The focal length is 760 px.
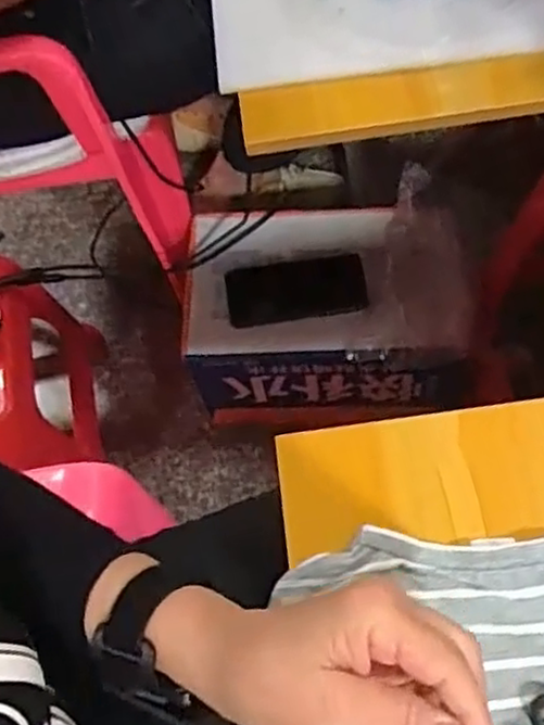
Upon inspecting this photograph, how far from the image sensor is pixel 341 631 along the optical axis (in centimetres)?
31.5

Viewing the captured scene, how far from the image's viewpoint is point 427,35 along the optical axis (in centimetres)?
65.3

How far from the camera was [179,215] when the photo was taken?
0.96m

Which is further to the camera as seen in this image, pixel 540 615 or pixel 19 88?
pixel 19 88

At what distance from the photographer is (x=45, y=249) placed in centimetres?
122.8

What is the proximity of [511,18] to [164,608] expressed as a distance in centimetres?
56.6

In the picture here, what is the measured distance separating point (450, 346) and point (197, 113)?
0.58 meters

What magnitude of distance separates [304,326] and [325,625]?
59.1 cm

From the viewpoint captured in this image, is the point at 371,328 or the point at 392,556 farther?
the point at 371,328

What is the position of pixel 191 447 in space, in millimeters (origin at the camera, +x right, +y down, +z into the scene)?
(-108, 116, 1052)

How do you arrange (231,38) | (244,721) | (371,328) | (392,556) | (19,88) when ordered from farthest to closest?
(371,328)
(19,88)
(231,38)
(392,556)
(244,721)

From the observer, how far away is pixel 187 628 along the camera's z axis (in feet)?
1.13

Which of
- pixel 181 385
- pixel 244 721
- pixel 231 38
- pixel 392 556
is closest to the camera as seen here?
pixel 244 721

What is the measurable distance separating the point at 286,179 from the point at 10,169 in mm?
449

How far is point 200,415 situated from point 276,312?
236mm

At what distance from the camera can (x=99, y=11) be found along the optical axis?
71.1 cm

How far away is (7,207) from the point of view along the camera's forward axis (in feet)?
4.12

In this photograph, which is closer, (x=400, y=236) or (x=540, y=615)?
(x=540, y=615)

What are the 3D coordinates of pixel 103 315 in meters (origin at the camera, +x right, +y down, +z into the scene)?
(-0.255, -0.073, 1.181)

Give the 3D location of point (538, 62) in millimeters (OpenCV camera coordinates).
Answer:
(225, -254, 623)

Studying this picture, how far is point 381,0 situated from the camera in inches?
25.99

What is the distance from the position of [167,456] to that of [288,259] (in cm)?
32.4

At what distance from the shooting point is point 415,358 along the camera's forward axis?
2.854ft
